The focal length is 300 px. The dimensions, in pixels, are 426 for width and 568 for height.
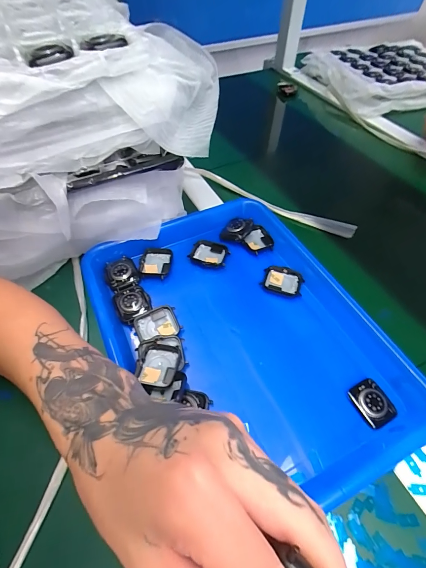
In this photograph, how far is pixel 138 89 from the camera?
0.28 metres

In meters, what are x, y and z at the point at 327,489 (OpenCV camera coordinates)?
(0.086, 0.155, 0.226)

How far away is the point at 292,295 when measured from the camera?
1.136ft

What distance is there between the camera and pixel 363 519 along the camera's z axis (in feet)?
0.77

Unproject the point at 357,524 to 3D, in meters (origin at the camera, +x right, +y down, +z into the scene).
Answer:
(0.111, 0.186, 0.232)

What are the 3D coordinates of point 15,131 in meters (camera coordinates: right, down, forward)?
(-0.169, -0.130, 0.257)

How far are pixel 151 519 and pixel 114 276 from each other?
28.1cm

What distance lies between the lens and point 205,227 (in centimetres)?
40.7

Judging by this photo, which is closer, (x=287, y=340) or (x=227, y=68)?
(x=287, y=340)

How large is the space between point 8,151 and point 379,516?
0.43 metres

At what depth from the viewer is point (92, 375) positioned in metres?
0.18

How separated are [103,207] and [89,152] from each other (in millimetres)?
70

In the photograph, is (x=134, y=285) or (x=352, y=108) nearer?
(x=134, y=285)

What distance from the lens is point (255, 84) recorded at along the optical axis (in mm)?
776

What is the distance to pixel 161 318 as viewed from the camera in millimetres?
328

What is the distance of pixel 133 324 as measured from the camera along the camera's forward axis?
0.32 meters

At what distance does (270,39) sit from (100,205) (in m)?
1.24

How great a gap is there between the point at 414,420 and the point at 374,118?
0.60 metres

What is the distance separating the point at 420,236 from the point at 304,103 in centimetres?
46.2

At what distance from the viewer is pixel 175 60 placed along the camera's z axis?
0.924ft

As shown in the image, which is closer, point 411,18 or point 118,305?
point 118,305

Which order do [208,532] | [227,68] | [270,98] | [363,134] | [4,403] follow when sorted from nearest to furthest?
[208,532]
[4,403]
[363,134]
[270,98]
[227,68]

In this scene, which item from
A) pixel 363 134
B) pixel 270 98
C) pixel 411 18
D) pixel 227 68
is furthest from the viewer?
pixel 411 18
